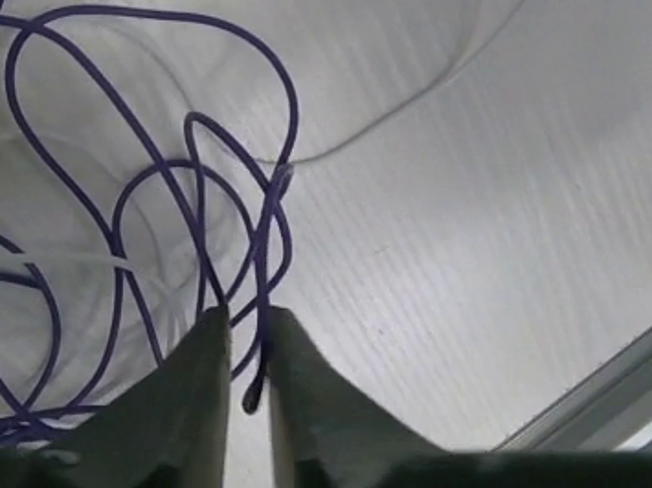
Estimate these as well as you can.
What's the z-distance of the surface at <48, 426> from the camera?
17.5 centimeters.
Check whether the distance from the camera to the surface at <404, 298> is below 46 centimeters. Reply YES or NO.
YES.
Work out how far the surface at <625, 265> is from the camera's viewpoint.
24.4 centimeters.
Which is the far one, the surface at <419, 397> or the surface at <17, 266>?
The surface at <419, 397>.
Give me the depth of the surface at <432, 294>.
21.5 centimeters.
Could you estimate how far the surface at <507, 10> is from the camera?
19.0 centimeters.
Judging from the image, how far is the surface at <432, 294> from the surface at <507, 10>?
8.1 centimeters.
